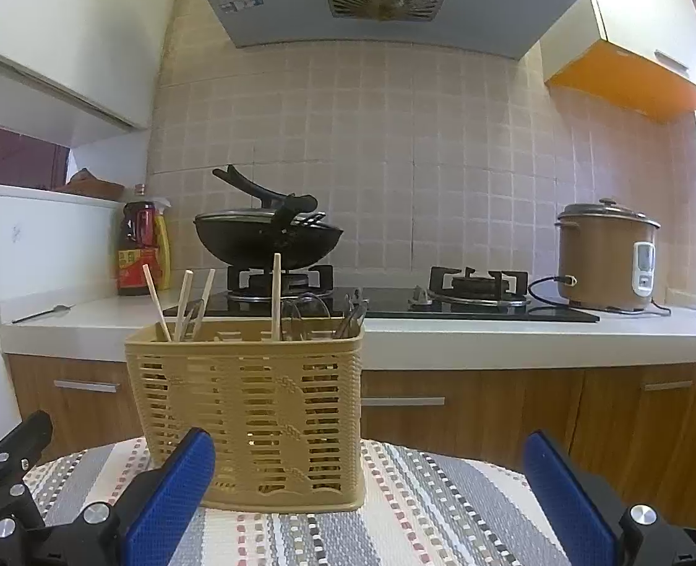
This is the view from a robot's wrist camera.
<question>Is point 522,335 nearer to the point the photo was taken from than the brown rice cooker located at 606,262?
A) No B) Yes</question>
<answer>B</answer>
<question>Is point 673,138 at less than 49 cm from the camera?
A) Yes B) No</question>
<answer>B</answer>
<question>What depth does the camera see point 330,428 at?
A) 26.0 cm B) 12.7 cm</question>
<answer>A</answer>
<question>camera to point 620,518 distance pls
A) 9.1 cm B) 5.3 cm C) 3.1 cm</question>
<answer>B</answer>
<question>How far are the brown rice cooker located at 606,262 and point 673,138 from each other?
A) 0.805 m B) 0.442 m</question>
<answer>A</answer>
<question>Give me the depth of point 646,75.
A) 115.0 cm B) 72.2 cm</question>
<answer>B</answer>
